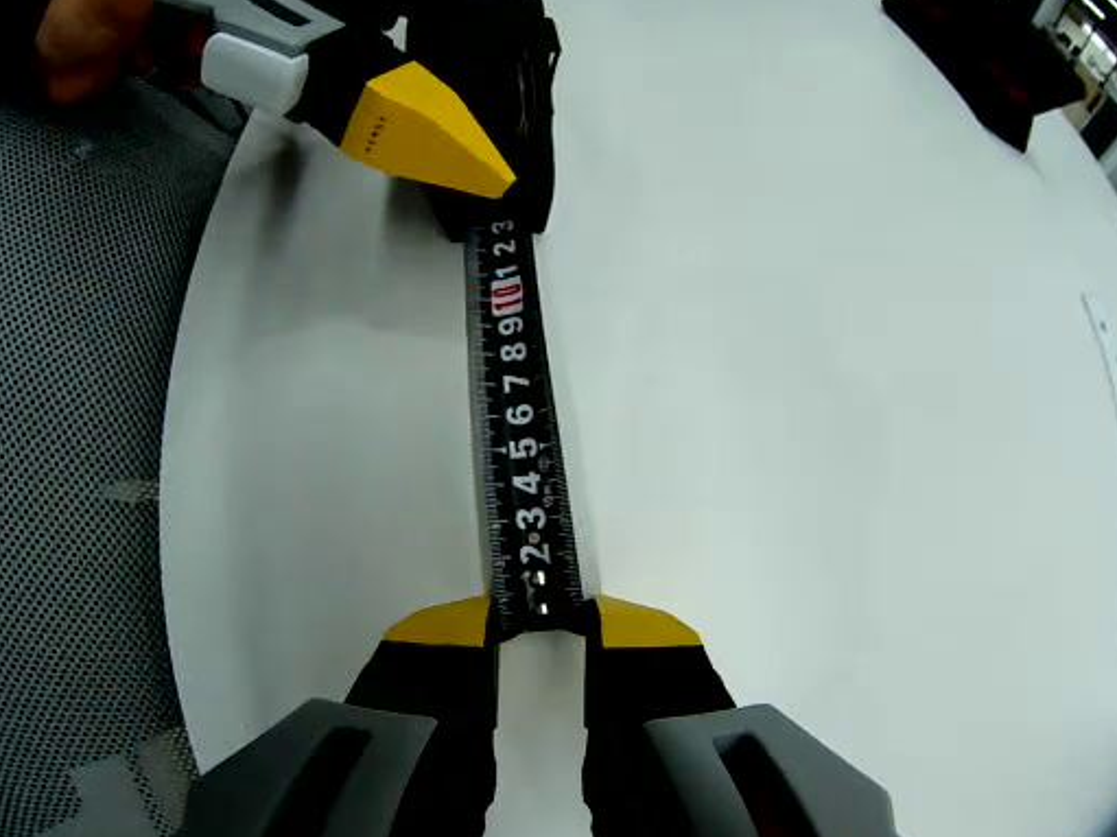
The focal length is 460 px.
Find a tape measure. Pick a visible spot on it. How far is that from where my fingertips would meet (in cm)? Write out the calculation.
Where the fingertips would meet: pixel (557, 580), depth ≈ 12.5 cm
Tape measure: pixel (534, 575), depth ≈ 10.9 cm
Ahead = object depth − fingertip depth = 10.9 − 12.5 = -1.6 cm
Right of the fingertips ≈ -0.6 cm
Down from the fingertips ≈ -0.9 cm
Total distance = √(ahead² + right² + down²) = √((-1.6)² + (-0.6)² + (-0.9)²) = 1.9 cm
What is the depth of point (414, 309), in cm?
16.1
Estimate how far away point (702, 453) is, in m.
0.140
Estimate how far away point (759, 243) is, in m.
0.165
